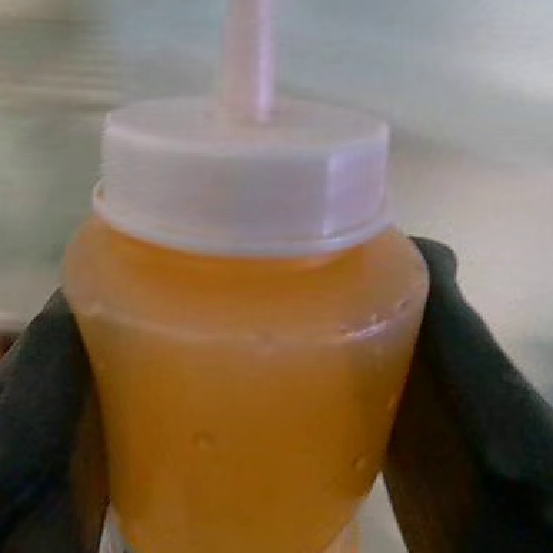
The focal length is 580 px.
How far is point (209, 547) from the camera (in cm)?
7.5
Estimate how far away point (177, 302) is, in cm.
6.1
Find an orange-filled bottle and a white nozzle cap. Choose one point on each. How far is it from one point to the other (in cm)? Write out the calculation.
Orange-filled bottle: pixel (246, 289), depth ≈ 6.1 cm
White nozzle cap: pixel (242, 173), depth ≈ 5.6 cm
Difference across the image ≈ 1.1 cm
Depth difference = 6.1 - 5.6 = 0.5 cm
Distance = √(difference across the image² + depth difference²) = √(1.1² + 0.5²) = 1.2 cm
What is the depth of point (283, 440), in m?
0.06
